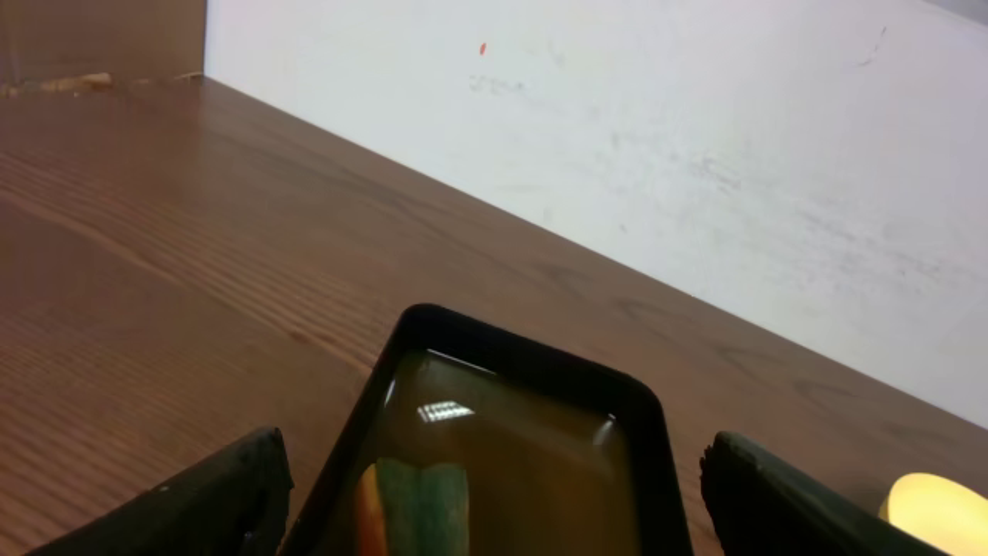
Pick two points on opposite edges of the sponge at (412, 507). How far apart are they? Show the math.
Actual size ≈ 5.3 cm
Edges: (355, 507), (466, 507)
Size in pixels = 466 - 355 = 111 px
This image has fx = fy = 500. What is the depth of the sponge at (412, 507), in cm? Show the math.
Distance = focal length · actual size / size in pixels = 500 · 5.3 / 111 = 23.9 cm
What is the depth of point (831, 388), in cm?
53.9
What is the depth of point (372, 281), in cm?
41.6
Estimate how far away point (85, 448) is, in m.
0.233
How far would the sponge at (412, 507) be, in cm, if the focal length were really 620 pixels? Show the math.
Distance = focal length · actual size / size in pixels = 620 · 5.3 / 111 = 29.6 cm
